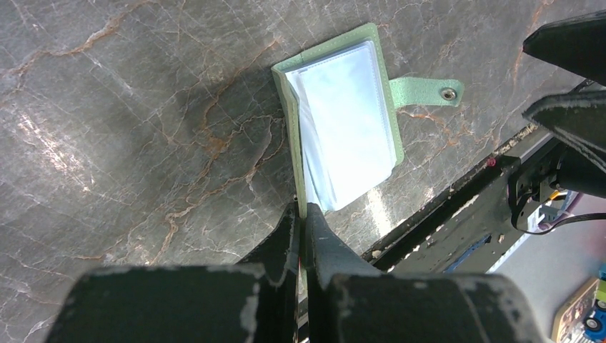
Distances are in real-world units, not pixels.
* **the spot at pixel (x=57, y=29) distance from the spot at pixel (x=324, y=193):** 15.4 cm
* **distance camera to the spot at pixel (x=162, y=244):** 16.9 cm
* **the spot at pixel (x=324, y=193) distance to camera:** 20.2 cm
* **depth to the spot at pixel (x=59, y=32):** 12.6 cm
